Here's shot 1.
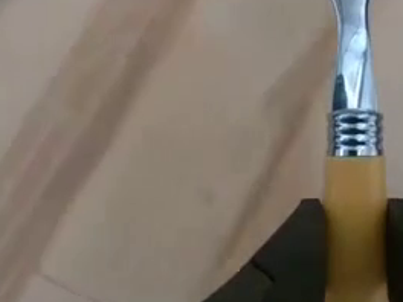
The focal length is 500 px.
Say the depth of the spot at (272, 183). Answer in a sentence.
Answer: As far as I can tell, the spot at (272, 183) is 14.8 centimetres from the camera.
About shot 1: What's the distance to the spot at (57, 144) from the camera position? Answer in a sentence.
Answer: Looking through the camera, the spot at (57, 144) is about 15.7 centimetres away.
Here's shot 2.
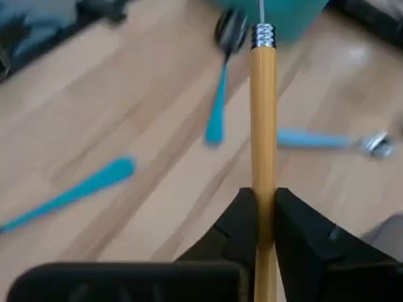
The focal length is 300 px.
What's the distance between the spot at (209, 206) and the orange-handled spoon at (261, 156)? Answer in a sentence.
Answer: The orange-handled spoon at (261, 156) lies at a distance from the spot at (209, 206) of about 18.7 centimetres.
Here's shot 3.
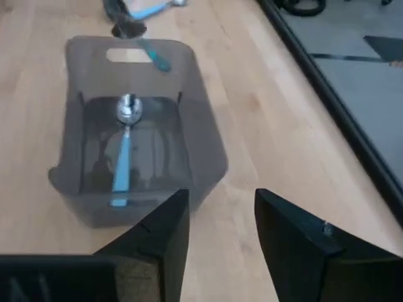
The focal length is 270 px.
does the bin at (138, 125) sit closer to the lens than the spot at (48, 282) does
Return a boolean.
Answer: false
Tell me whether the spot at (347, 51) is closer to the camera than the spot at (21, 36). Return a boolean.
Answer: false
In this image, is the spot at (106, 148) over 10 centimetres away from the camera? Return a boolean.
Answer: true
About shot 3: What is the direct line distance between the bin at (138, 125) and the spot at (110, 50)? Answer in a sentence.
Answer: The segment joining the bin at (138, 125) and the spot at (110, 50) has a length of 9.3 centimetres.
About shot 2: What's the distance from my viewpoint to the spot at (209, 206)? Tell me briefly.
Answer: The depth of the spot at (209, 206) is 28.0 centimetres.
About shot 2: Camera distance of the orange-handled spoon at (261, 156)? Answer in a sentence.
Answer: The picture puts the orange-handled spoon at (261, 156) at a depth of 10.1 centimetres.
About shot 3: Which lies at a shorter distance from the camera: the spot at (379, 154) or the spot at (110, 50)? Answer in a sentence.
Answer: For the spot at (379, 154) versus the spot at (110, 50), closer to the camera is the spot at (110, 50).
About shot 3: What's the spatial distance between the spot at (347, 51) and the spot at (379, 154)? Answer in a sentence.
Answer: The vector from the spot at (347, 51) to the spot at (379, 154) has a length of 244.3 centimetres.
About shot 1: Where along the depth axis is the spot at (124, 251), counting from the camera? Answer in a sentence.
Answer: Measured from the camera, the spot at (124, 251) is 15.4 centimetres away.
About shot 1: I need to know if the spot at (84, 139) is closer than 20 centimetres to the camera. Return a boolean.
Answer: true
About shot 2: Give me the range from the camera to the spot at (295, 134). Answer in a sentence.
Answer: The picture puts the spot at (295, 134) at a depth of 32.7 centimetres.
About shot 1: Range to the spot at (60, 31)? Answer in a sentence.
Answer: The camera's distance to the spot at (60, 31) comes out to 15.8 centimetres.
